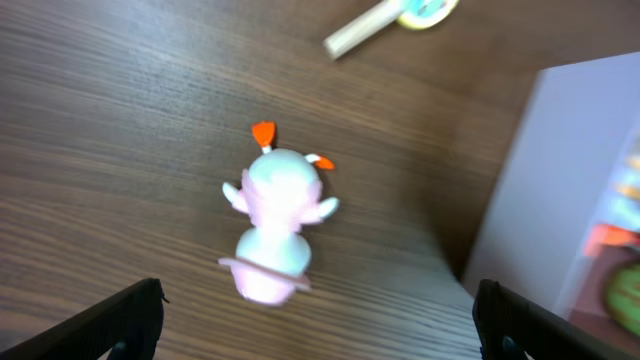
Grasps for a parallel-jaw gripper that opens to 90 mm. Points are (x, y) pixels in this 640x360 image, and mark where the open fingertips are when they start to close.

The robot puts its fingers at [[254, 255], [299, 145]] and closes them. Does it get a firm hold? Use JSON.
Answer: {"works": false, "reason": "finger_hits_object"}

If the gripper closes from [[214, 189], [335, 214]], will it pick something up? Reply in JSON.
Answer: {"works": true}

